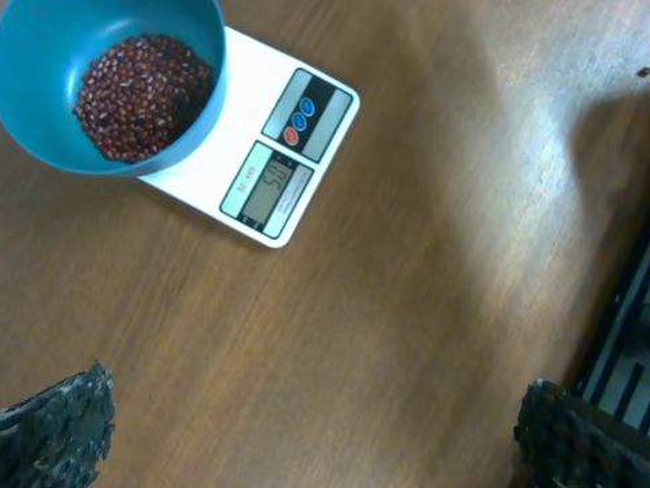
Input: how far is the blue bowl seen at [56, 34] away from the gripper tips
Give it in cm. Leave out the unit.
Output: 37.3
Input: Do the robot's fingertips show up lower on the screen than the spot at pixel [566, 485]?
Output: no
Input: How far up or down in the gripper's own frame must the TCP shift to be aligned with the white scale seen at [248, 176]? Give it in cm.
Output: 3.8 down
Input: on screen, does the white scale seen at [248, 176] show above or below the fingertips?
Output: above
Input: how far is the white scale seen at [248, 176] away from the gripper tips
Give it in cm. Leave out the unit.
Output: 29.1
